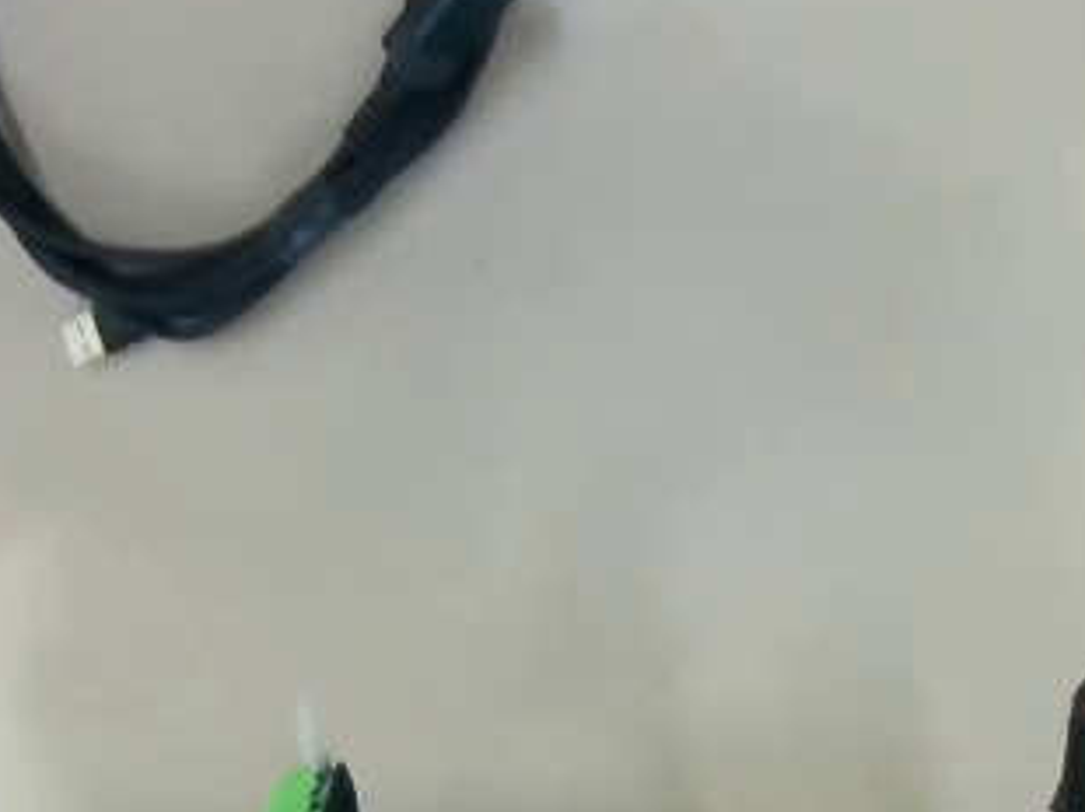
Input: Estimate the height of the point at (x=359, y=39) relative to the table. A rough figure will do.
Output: about 0 cm
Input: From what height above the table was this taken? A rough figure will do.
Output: about 29 cm
